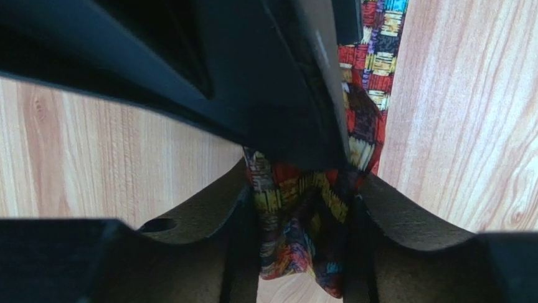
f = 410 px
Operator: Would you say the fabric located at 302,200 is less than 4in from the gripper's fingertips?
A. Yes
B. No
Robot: A
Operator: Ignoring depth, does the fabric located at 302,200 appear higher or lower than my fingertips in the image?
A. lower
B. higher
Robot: A
